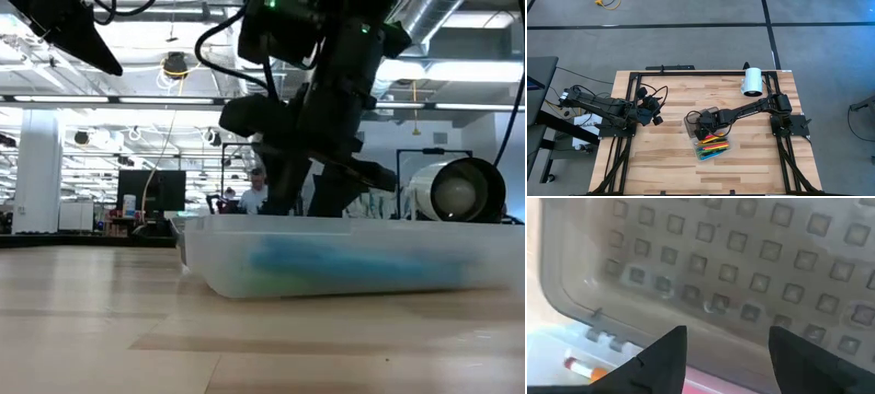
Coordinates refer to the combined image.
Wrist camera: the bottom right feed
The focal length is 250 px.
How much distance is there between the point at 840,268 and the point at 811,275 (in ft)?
0.047

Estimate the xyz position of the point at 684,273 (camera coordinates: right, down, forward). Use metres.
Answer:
(-0.010, -0.013, 0.144)

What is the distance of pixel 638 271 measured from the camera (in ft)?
0.492

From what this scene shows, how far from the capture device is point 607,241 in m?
0.154

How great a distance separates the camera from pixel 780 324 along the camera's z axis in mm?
132

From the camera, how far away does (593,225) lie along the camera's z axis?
6.12 inches

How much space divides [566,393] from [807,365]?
0.064m

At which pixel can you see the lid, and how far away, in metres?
[735,299], 0.136 metres

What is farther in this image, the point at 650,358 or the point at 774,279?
the point at 774,279

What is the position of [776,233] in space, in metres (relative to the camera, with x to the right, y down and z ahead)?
(0.039, -0.033, 0.128)

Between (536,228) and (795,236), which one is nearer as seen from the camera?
(795,236)

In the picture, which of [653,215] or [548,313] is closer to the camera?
[653,215]

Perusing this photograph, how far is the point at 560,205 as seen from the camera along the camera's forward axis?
0.524 feet

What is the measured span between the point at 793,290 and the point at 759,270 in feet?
0.068

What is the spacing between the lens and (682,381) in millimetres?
96

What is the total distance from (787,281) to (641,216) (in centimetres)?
9.2

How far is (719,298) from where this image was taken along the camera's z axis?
5.44 inches

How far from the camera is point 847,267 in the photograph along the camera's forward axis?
12.2cm
